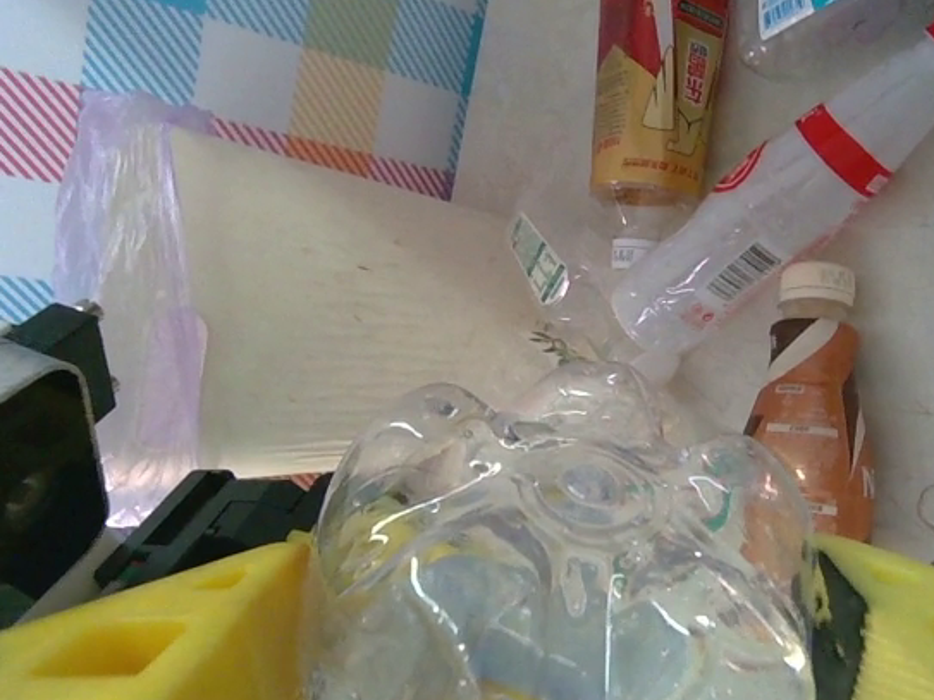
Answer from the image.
<question>Compared with the spot now at the image centre, does the brown bottle located at (809,415) slip out of the picture earlier or later when the camera turns left? Answer in JSON.</question>
<answer>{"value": "earlier"}</answer>
<question>Is a rightward sweep from the image centre the one that risks meeting the brown bottle located at (809,415)? Answer in JSON.</question>
<answer>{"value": "yes"}</answer>
